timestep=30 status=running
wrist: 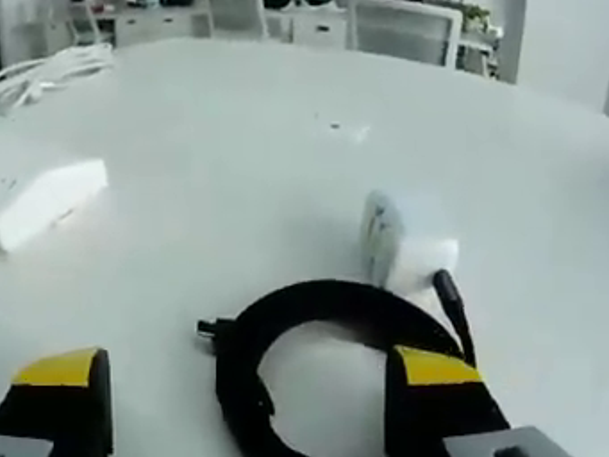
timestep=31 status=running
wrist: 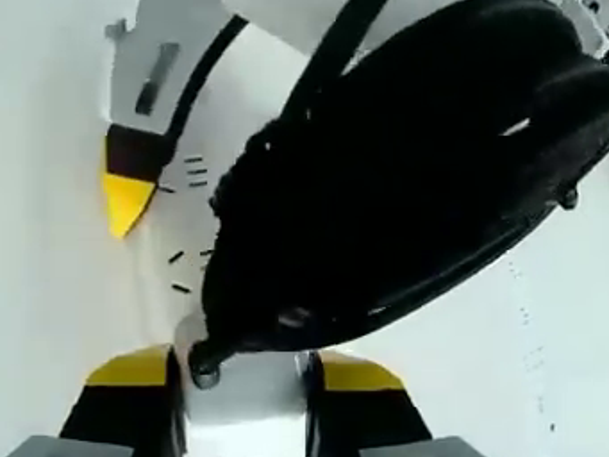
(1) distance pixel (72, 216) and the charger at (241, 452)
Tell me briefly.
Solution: The distance is about 133 millimetres.
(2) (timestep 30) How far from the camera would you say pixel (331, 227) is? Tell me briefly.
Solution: Looks like 226 millimetres.
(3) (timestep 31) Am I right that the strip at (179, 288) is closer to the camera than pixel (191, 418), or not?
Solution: No.
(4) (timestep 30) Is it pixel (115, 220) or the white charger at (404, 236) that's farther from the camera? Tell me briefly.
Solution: The farther one is pixel (115, 220).
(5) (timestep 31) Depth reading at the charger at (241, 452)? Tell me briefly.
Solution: Close to 129 millimetres.
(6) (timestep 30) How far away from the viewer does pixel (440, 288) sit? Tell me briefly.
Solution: 153 millimetres, roughly.
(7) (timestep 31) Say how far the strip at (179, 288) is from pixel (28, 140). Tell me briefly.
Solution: That's roughly 119 millimetres.
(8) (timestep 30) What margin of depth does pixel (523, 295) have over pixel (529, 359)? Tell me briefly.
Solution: by 36 millimetres
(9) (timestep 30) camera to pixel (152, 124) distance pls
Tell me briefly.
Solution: 346 millimetres or so.
